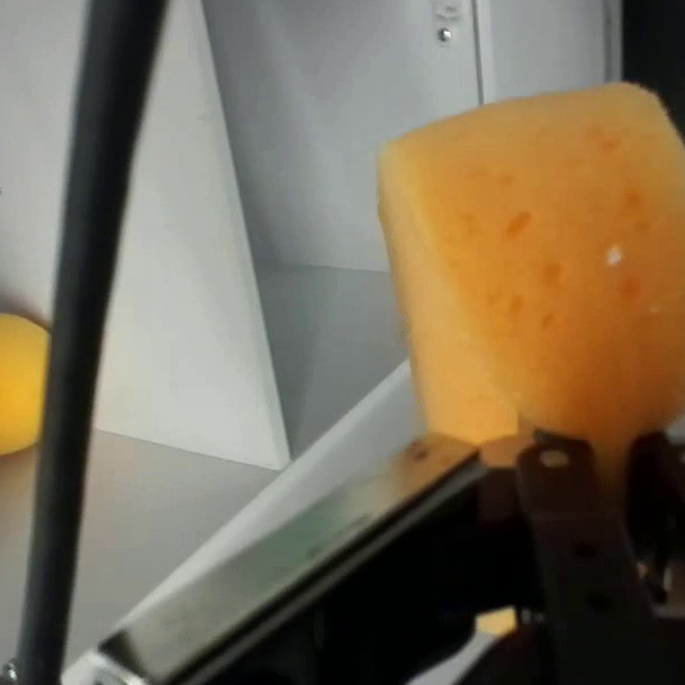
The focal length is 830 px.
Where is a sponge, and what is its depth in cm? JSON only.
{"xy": [554, 274], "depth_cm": 13.4}
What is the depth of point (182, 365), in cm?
38.4
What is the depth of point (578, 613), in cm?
8.6
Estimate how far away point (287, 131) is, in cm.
59.8
